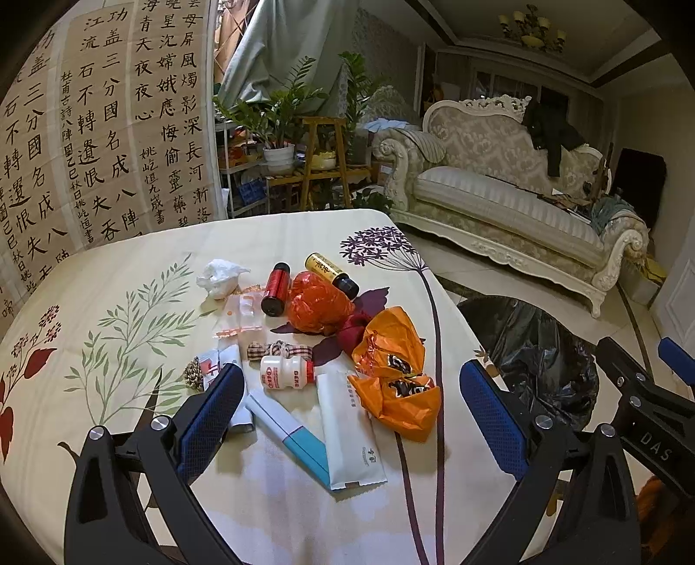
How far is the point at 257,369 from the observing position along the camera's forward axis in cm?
20.4

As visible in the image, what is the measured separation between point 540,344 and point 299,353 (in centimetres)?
40.8

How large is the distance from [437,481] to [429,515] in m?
0.03

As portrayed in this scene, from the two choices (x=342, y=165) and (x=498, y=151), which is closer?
(x=342, y=165)

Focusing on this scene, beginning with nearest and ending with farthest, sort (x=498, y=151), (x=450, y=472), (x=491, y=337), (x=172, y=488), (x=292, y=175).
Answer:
(x=172, y=488) < (x=450, y=472) < (x=491, y=337) < (x=292, y=175) < (x=498, y=151)

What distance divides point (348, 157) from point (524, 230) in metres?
1.04

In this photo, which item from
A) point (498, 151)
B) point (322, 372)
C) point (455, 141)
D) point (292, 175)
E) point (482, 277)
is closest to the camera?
point (322, 372)

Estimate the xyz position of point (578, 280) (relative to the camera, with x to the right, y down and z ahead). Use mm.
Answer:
(1364, -69, 1165)

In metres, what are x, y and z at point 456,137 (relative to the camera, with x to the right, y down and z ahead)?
(0.826, -1.209, 1.709)

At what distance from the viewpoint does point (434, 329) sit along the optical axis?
247 mm

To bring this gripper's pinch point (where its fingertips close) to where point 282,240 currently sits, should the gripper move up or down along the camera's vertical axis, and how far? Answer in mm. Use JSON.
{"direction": "up", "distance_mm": 110}

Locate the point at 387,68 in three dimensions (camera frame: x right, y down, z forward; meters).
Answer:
(0.526, -3.197, 2.789)

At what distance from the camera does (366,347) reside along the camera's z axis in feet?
0.61

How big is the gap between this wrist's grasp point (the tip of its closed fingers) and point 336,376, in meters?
0.07

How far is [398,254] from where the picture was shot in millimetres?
348

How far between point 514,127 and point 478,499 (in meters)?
2.24

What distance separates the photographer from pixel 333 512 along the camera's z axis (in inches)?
4.78

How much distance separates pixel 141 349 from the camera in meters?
0.20

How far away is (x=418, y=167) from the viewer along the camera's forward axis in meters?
1.47

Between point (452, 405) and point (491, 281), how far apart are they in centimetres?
143.3

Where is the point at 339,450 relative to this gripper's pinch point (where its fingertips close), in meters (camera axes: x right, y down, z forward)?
(-0.008, 0.068, 0.022)

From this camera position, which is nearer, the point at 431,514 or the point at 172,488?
the point at 172,488

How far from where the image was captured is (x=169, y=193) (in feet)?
2.57

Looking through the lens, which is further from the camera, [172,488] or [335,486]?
[335,486]

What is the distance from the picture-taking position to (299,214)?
17.70 inches

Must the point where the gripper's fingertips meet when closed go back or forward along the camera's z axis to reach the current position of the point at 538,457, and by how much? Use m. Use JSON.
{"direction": "back", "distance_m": 0.082}

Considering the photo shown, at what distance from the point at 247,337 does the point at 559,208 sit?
173.9 centimetres
